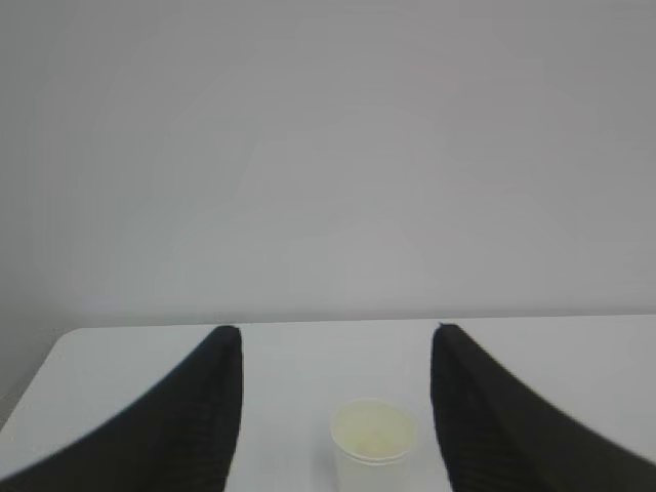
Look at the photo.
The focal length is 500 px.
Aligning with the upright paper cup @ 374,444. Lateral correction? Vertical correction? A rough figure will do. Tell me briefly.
It needs 4 cm to the right and 28 cm down.

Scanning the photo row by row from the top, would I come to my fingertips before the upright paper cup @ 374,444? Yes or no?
Yes.

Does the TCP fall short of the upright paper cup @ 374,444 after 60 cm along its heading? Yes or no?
No

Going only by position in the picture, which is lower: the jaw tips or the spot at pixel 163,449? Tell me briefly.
The spot at pixel 163,449 is lower in the picture.

